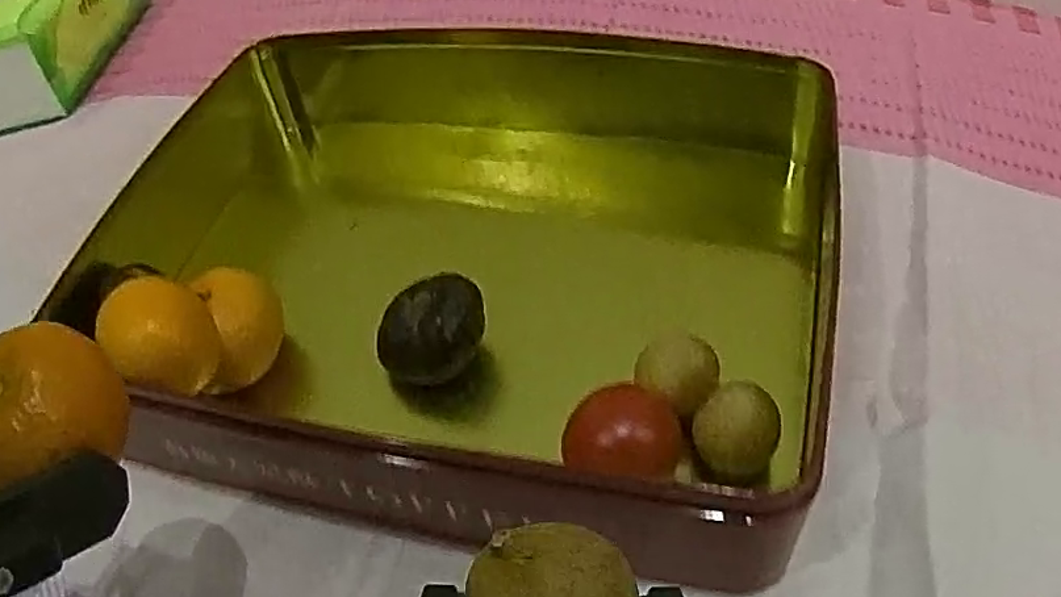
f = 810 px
Seen from the camera, does reaching the tomato at <622, 428> from its right put the hand between the dark round fruit at <433, 326> and the tomato at <622, 428>?
no
Suppose the gripper picks items starting from the bottom of the frame and working up. Which of the dark round fruit at <433, 326> or the tomato at <622, 428> does it pick second?
the dark round fruit
An arrow drawn on the photo from the tomato at <622, 428> to the dark round fruit at <433, 326> points which way horizontally, right or left?
left
